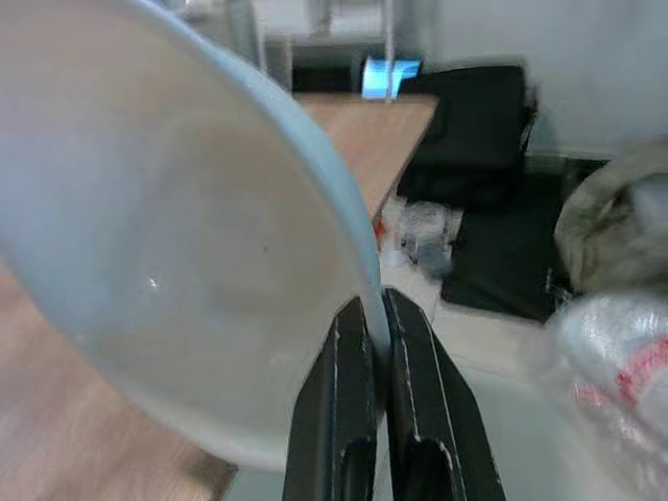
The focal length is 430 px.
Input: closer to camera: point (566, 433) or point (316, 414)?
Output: Point (316, 414) is in front.
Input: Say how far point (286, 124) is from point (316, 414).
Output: About 46 mm apart.
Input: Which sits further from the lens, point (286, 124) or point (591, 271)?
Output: It would be point (591, 271).
